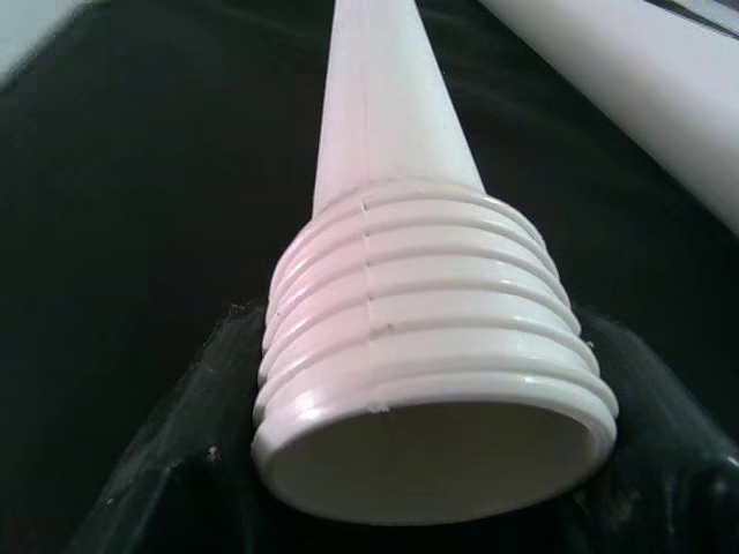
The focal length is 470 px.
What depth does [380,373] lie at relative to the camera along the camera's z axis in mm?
51

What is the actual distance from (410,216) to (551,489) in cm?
4.5

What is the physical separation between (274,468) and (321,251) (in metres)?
0.030

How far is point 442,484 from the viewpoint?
74 millimetres

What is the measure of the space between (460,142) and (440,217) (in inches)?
1.44

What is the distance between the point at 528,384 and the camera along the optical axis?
0.171 ft

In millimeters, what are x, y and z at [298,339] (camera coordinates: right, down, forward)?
(-9, 9, 61)

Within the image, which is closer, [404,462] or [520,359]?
[520,359]

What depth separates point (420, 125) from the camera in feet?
0.291

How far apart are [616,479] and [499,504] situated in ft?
0.061

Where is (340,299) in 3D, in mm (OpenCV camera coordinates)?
(-4, 4, 59)

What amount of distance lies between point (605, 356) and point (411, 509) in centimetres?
3.9

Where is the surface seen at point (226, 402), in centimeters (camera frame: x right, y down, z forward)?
(-1.9, 1.7, 6.1)

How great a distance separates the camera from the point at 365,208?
0.067 m

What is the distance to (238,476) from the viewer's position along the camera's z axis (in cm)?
6.0

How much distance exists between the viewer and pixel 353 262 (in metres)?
0.061

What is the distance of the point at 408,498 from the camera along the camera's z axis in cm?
7.5

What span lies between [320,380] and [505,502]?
39 mm

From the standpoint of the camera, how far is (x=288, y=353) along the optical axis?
6.1 cm
